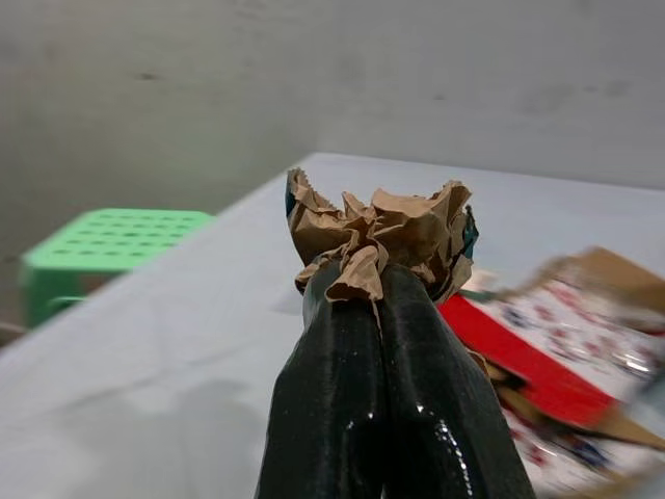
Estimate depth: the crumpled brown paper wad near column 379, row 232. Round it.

11 cm

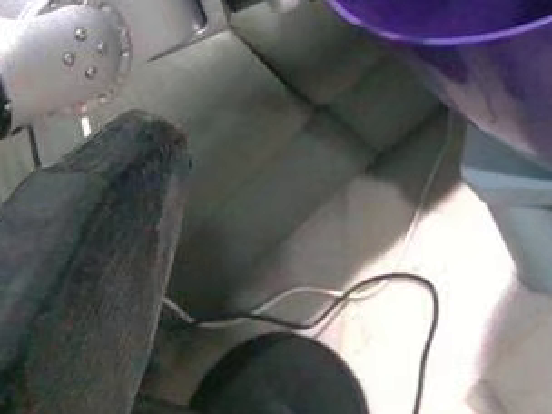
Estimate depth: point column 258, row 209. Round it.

99 cm

